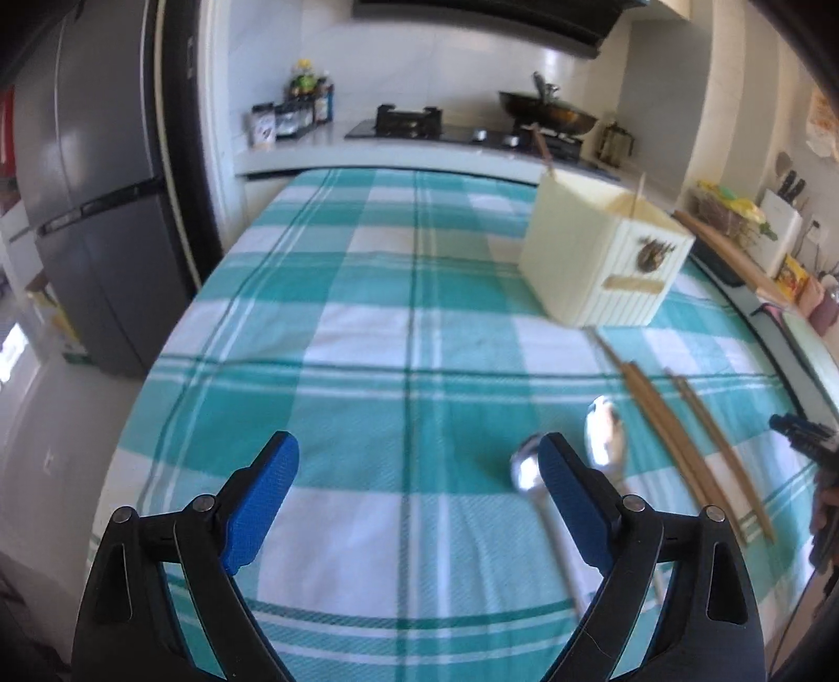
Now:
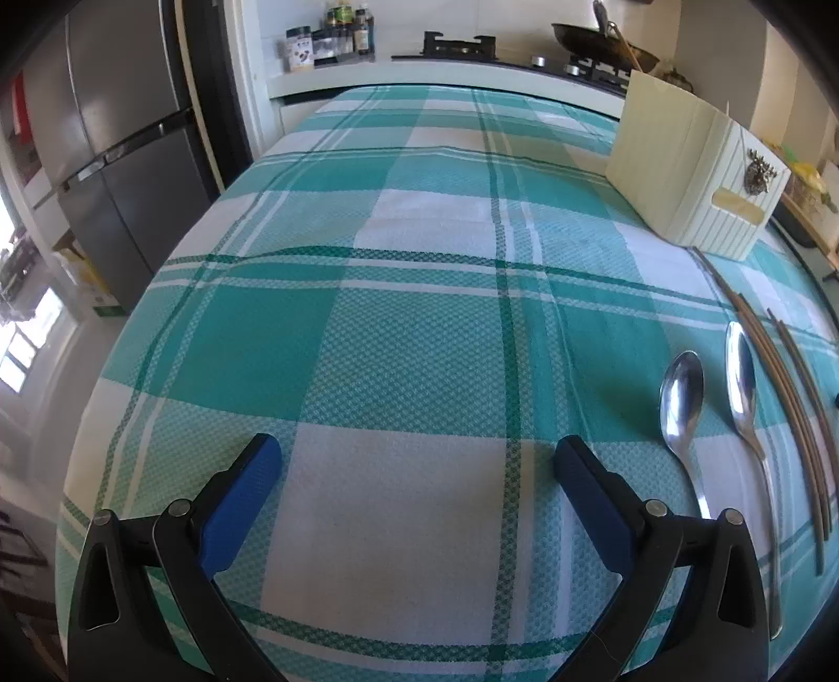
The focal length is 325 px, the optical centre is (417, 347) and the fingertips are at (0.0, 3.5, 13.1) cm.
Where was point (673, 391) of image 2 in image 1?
[525, 462]
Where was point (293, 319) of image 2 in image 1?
[266, 415]
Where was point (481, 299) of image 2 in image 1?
[390, 401]
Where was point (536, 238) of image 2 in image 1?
[438, 346]
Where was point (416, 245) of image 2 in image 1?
[347, 359]
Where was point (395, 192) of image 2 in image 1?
[335, 306]
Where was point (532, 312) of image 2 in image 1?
[425, 409]
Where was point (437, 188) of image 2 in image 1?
[368, 301]
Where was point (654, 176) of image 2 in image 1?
[553, 270]
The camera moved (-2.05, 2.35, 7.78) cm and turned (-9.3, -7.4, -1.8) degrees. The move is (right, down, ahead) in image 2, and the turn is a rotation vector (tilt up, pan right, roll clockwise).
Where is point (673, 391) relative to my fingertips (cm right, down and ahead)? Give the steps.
In image 1: (525, 462)
Lens distortion: too large to triangulate
Depth by eye ≈ 10.2 cm
Right of the camera ≈ 10.6 cm
Down from the camera ≈ 1.8 cm
Offset = (right, down, depth) - fingertips = (10.6, 1.8, 10.2) - (0.0, 3.5, 13.1) = (10.6, -1.7, -2.9) cm
Is that point where the fingertips would close? no
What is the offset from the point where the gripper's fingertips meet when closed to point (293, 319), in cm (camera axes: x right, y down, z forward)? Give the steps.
In image 1: (266, 415)
Lens distortion: too large to triangulate
Depth by eye ≈ 14.5 cm
Right of the camera ≈ -5.8 cm
Down from the camera ≈ -1.3 cm
Offset = (right, down, depth) - fingertips = (-5.8, -1.3, 14.5) - (0.0, 3.5, 13.1) = (-5.8, -4.8, 1.4) cm
Is that point where the fingertips would close? no
